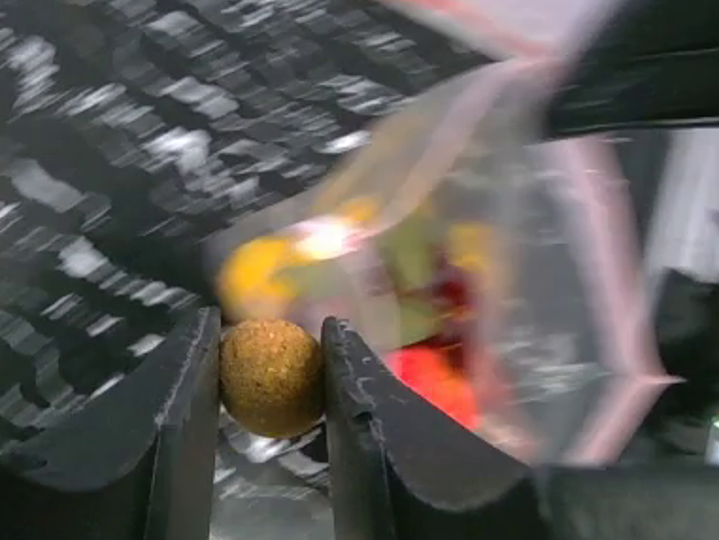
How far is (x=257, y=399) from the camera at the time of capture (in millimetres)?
137

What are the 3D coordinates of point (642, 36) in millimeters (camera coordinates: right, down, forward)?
(87, -72, 234)

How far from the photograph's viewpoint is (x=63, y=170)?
0.536 metres

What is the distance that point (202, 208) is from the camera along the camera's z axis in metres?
0.556

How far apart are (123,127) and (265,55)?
5.75 inches

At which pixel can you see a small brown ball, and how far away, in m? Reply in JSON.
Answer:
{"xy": [272, 374], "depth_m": 0.136}

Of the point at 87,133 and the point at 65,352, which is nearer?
the point at 65,352

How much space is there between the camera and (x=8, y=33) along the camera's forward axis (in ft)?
1.885

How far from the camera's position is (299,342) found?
5.57 inches

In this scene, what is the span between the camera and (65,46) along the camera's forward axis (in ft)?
1.917

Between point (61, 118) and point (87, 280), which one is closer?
point (87, 280)

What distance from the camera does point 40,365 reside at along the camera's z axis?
18.65 inches

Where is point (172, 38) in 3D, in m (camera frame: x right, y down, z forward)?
(-0.162, -0.200, 0.617)

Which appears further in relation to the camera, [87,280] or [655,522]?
[87,280]

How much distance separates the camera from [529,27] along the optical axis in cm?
72.2

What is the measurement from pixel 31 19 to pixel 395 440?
61.7 centimetres

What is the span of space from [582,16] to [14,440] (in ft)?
2.037

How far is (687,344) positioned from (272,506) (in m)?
0.335
